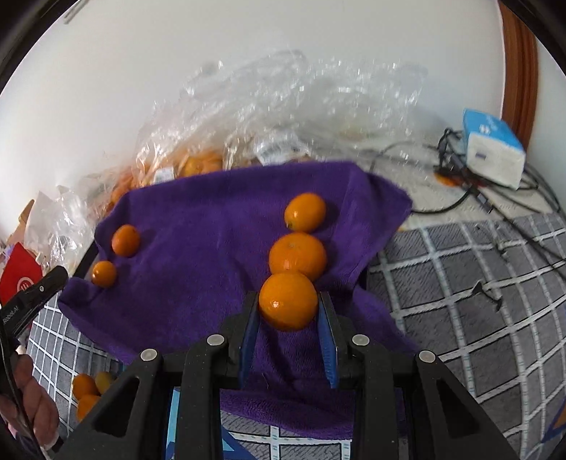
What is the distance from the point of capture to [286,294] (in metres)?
0.102

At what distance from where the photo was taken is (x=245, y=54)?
10.10 inches

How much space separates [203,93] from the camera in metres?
0.268

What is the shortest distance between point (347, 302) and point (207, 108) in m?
0.313

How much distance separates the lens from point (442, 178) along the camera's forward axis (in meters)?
0.210

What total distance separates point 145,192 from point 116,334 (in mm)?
194

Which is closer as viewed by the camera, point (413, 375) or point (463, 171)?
point (413, 375)

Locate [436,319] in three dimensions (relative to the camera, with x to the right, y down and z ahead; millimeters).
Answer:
(103, 59, 115)

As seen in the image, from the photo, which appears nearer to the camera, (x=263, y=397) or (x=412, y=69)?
(x=263, y=397)

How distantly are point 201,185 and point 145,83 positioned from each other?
0.263 metres

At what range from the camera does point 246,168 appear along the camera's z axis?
0.228 m

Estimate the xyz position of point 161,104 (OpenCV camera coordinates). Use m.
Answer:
(-0.178, -0.185, 0.254)

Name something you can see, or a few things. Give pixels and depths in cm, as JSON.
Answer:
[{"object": "mandarin", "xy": [288, 301], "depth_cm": 10.0}]

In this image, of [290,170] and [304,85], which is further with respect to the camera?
[304,85]

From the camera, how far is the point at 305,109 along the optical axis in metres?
0.248

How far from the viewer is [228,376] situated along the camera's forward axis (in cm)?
6.2

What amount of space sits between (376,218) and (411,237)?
0.040 m

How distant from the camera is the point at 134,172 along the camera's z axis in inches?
12.69
